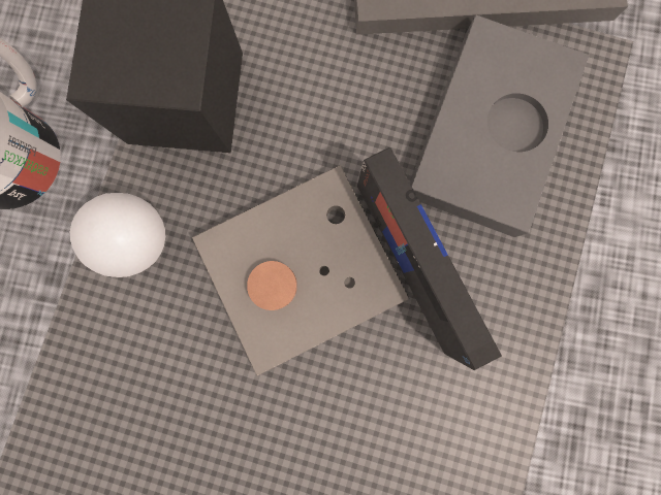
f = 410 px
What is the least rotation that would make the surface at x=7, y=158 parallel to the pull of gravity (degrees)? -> 2°.
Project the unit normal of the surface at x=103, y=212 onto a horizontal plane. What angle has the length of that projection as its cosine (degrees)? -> 68°.
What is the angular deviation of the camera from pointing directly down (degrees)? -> 6°.
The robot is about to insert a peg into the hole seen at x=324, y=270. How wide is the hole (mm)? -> 7 millimetres.
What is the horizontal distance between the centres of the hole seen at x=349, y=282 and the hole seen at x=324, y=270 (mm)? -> 20 millimetres.
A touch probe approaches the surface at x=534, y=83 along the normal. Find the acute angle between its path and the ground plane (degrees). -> 90°.
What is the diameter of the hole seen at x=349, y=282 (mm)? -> 8 millimetres.
